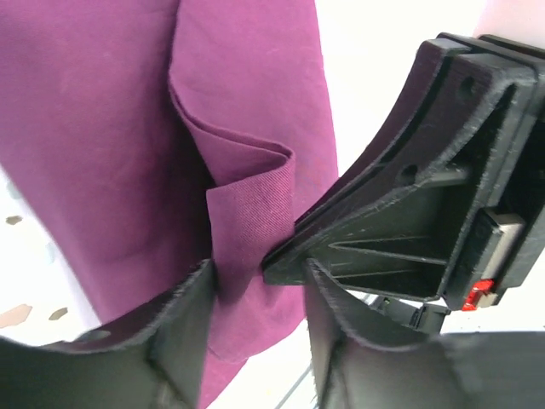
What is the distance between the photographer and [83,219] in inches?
6.03

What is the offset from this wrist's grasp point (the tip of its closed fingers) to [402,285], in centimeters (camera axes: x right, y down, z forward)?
(6.6, 1.2, 0.5)

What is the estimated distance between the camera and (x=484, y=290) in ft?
0.449

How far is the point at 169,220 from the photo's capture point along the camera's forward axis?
18.8cm

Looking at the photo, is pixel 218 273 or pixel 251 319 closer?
pixel 218 273

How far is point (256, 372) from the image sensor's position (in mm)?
363

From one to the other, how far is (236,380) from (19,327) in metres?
0.219

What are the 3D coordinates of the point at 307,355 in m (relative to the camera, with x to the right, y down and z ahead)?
(0.041, 0.202, 0.451)

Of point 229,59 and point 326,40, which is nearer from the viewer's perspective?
point 229,59

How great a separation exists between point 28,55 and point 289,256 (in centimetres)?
12.8

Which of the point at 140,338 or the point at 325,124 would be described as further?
the point at 325,124

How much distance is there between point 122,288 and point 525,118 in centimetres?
19.0

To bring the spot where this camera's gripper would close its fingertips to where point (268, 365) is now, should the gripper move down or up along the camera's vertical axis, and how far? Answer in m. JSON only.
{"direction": "down", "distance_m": 0.156}

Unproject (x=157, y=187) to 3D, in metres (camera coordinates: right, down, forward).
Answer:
(-0.064, -0.010, 0.176)

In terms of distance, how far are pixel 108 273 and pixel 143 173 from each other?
5.5cm

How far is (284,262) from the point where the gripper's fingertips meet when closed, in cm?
1.1

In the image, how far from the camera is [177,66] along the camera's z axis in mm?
175

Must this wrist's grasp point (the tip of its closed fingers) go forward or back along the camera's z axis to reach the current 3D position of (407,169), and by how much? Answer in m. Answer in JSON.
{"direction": "back", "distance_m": 0.026}

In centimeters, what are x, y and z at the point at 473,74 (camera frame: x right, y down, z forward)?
(6.0, -4.1, 10.2)

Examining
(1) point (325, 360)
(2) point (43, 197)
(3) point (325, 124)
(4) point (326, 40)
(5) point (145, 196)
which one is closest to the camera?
(1) point (325, 360)

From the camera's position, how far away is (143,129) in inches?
6.28

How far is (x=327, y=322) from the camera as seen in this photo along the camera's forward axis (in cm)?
8.8

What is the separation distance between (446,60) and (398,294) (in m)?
0.098

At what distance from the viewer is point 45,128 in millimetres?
133

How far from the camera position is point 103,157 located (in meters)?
0.148

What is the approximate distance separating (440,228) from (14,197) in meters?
0.199

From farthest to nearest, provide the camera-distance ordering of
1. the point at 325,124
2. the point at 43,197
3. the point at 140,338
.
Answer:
the point at 325,124
the point at 43,197
the point at 140,338
